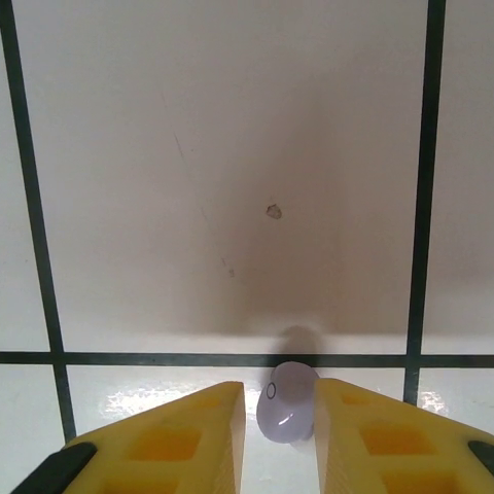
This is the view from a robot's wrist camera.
[request] Is the earbud at pixel 285,407 less than 20 millimeters from where the fingers end? (Y/N)
[reply] Y.
